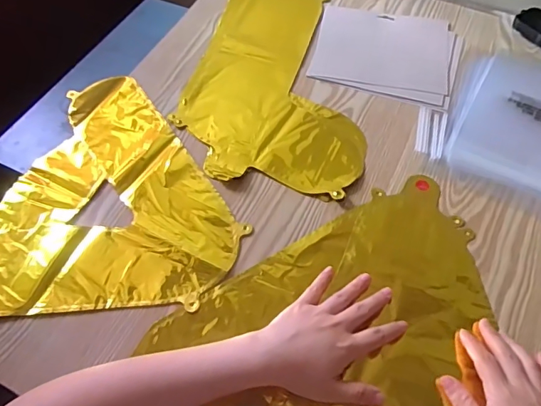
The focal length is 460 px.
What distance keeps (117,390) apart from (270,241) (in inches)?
9.00

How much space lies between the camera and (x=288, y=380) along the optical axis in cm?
40.8

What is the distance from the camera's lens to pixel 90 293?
0.483 m

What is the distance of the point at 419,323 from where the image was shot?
0.481 meters

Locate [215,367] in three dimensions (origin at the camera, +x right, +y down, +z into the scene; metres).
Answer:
(-0.048, 0.142, 0.396)

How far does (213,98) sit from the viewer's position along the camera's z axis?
2.127 ft

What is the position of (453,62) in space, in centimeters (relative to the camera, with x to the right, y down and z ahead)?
(27.0, -20.8, 69.5)

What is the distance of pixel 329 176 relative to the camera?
1.881 feet

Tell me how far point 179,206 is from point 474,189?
0.360 metres

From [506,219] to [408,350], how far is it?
20.5 cm

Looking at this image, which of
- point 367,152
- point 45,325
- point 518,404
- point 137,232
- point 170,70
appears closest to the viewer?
point 518,404

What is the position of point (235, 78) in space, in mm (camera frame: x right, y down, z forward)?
(-52, -182, 673)

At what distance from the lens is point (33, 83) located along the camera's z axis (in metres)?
1.004

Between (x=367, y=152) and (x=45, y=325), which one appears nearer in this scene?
(x=45, y=325)

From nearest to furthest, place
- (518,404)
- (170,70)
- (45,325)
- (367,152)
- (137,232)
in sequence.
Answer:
1. (518,404)
2. (45,325)
3. (137,232)
4. (367,152)
5. (170,70)

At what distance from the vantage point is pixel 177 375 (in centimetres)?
38.4

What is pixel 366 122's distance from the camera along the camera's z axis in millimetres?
631

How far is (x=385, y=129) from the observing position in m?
0.622

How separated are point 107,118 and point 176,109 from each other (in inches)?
3.74

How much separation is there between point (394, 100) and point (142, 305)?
1.431 feet

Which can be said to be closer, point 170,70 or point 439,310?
point 439,310

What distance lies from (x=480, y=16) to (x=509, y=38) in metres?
0.064

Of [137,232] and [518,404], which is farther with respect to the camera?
[137,232]
